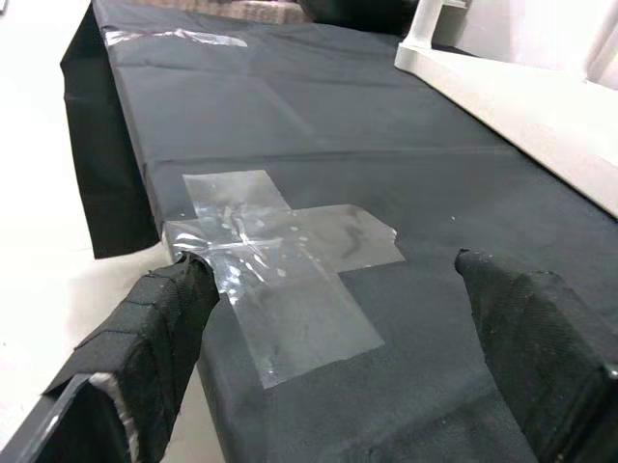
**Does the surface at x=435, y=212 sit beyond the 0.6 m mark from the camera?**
No.

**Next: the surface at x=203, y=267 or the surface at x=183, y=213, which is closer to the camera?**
The surface at x=203, y=267.

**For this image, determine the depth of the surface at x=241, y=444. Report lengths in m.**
0.132 m.

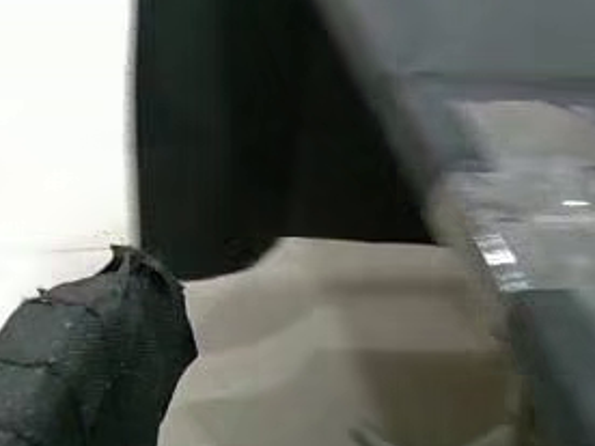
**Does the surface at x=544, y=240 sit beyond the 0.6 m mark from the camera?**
No.

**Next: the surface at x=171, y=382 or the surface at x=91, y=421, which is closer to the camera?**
The surface at x=91, y=421.

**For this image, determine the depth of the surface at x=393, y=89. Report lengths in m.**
0.333 m.

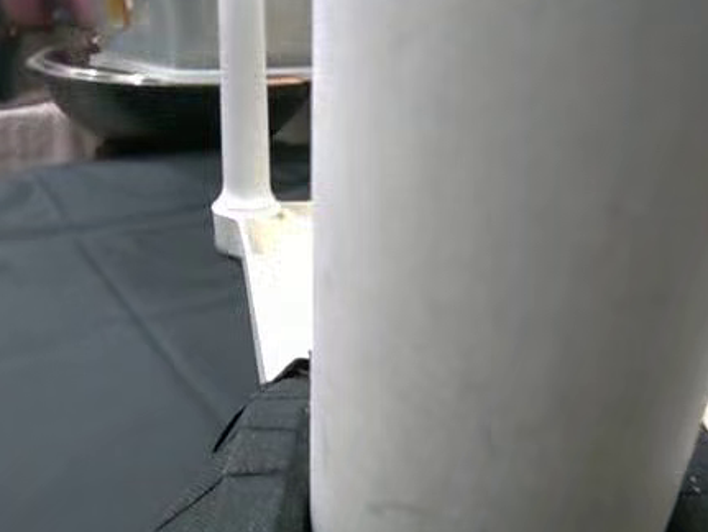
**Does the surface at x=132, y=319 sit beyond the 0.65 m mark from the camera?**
No.

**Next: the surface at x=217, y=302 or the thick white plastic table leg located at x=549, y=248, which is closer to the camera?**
The thick white plastic table leg located at x=549, y=248.

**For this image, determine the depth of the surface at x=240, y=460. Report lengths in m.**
0.070 m.

